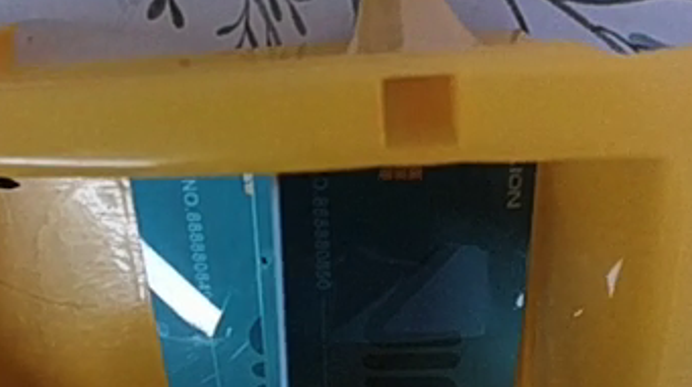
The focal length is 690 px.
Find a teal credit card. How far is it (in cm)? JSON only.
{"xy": [402, 258], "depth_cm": 12.5}
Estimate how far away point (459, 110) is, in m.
0.06
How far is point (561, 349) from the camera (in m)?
0.11
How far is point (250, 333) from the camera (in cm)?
13.8
